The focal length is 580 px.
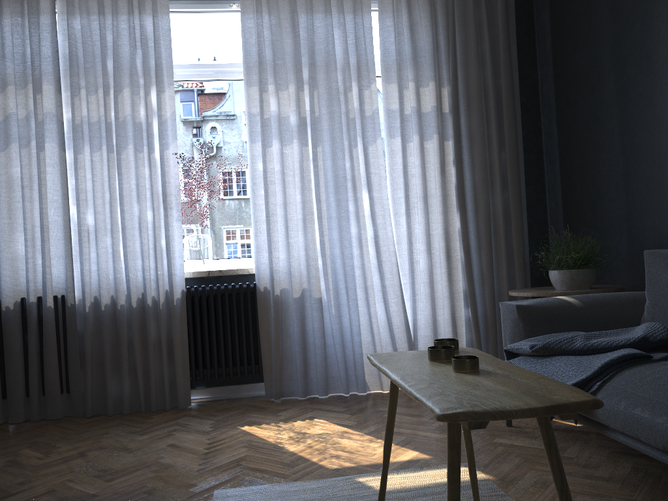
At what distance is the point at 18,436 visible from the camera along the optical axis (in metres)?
3.13

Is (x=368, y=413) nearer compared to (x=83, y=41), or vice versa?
(x=368, y=413)

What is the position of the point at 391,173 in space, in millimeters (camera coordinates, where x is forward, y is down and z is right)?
(3755, -558, 371)

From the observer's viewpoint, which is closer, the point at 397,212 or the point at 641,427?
the point at 641,427

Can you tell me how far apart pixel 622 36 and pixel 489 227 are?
4.32 feet

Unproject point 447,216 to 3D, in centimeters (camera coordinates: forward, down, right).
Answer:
(377, -28, 74)

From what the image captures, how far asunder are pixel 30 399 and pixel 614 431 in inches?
124

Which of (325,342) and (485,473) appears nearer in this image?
(485,473)

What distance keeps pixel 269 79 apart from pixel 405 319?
1758 millimetres

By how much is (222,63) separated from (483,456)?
9.97 feet

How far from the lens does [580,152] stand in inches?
143

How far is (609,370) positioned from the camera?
1.98m

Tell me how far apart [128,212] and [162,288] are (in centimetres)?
50

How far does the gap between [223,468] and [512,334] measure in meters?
1.41

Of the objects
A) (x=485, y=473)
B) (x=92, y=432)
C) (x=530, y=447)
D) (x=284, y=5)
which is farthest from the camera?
(x=284, y=5)

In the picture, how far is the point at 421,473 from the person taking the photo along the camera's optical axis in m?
2.20

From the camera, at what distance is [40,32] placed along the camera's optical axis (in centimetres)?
353

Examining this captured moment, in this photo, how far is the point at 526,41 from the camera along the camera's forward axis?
408 cm

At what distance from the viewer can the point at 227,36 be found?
4.03 metres

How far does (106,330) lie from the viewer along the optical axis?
347 cm

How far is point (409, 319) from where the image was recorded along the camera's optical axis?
3.76 metres

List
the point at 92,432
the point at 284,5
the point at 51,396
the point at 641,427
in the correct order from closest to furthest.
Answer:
1. the point at 641,427
2. the point at 92,432
3. the point at 51,396
4. the point at 284,5

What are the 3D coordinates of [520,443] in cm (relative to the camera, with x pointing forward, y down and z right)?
(249, 79, 80)
